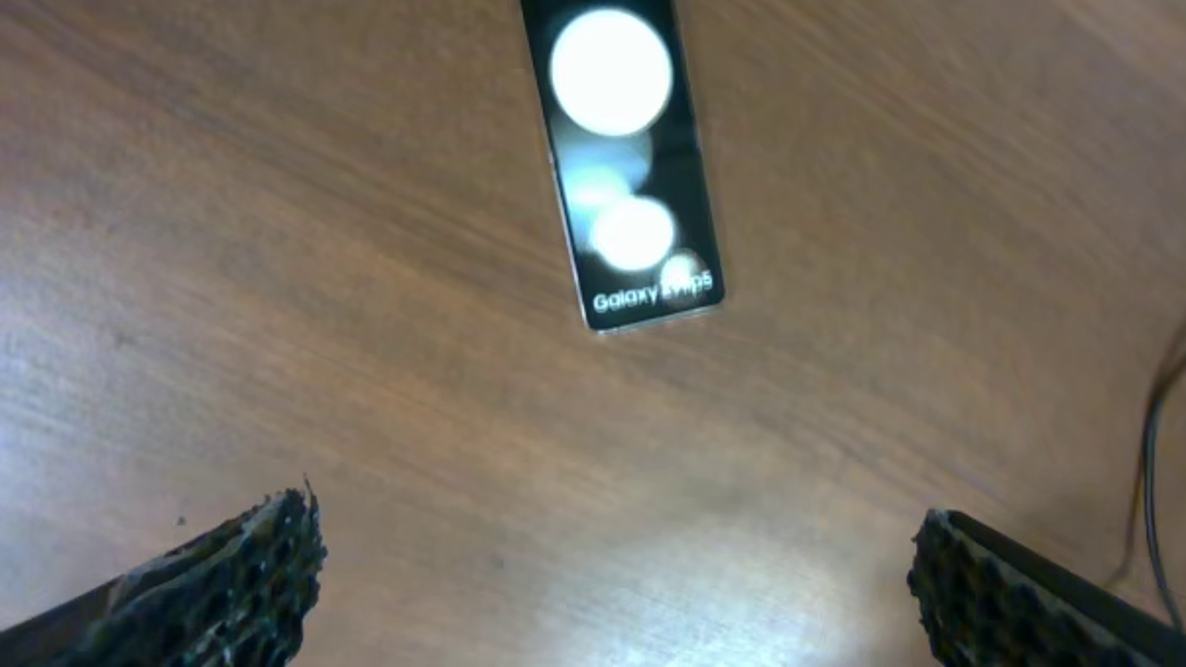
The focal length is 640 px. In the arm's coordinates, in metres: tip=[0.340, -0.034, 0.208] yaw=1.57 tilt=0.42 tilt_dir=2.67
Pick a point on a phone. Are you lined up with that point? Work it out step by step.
Phone: pixel (600, 20)
Where the gripper would land: (539, 346)
Error right in the picture ≈ 0.028 m
Error up in the picture ≈ 0.152 m
Picture right, in the arm's axes = (cos(yaw), sin(yaw)) = (cos(1.57), sin(1.57)) = (0.001, 1.000)
Picture up, in the arm's axes = (-sin(yaw), cos(yaw)) = (-1.000, 0.001)
Move = error right × picture right + error up × picture up = 0.028 × (0.001, 1.000) + 0.152 × (-1.000, 0.001) = (-0.152, 0.028) m
New position = tip + move = (0.340, -0.034) + (-0.152, 0.028) = (0.188, -0.006) m
Length of the move = √((-0.152)² + 0.028²) = 0.155 m
Lined up (within 0.02 m)? 0.155 ≥ 0.02, so no
